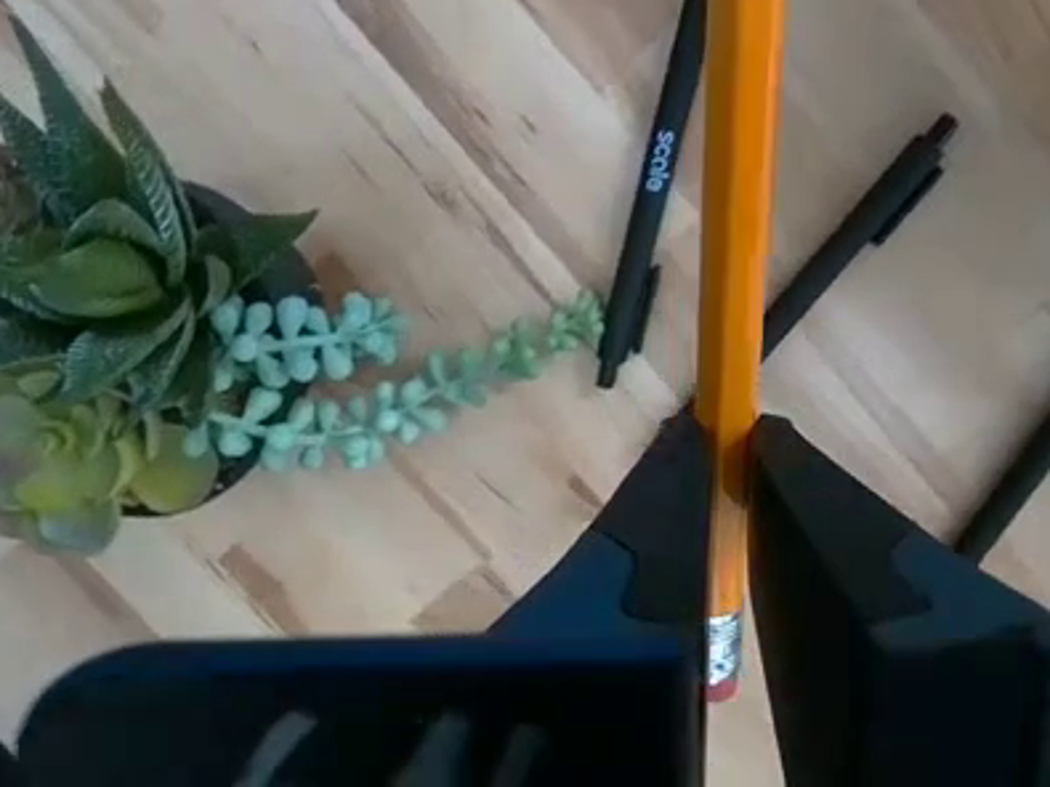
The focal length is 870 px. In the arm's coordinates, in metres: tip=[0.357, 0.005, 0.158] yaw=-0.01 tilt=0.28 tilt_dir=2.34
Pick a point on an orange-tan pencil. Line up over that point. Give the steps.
Orange-tan pencil: at (745, 94)
Going straight down, the gripper lands at: (790, 286)
Offset right in the picture ≈ 0.002 m
Offset up in the picture ≈ 0.043 m
Picture right, in the arm's axes = (cos(yaw), sin(yaw)) = (cos(-0.01), sin(-0.01)) = (1.000, -0.010)
Picture up, in the arm's axes = (-sin(yaw), cos(yaw)) = (0.010, 1.000)
Move = offset right × picture right + offset up × picture up = 0.002 × (1.000, -0.010) + 0.043 × (0.010, 1.000) = (0.002, 0.043) m
Target = tip + move = (0.357, 0.005) + (0.002, 0.043) = (0.359, 0.048) m
Length of the move = √(0.002² + 0.043²) = 0.043 m
Lined up already (within 0.02 m)? 0.043 ≥ 0.02, so no
